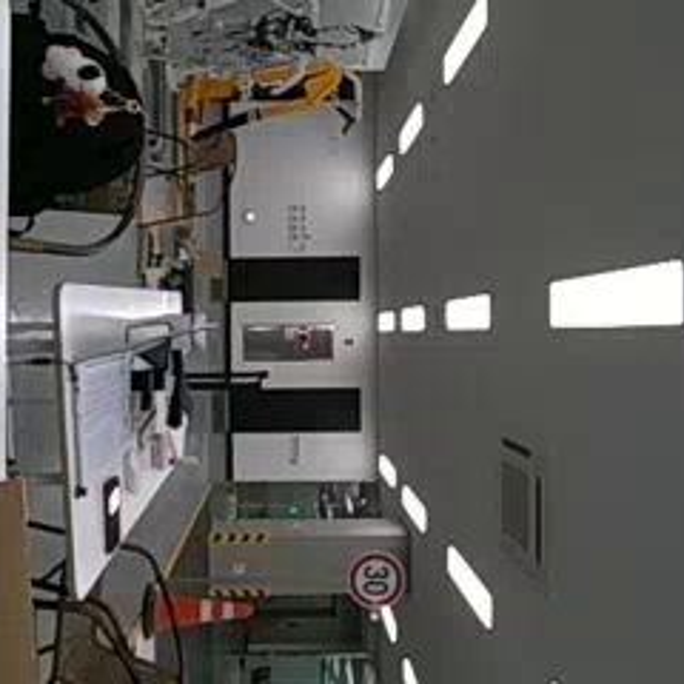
the depth at the round red-rimmed sign?
Answer:
4.85 m
how wide would u say the round red-rimmed sign is
Answer:
0.43 m
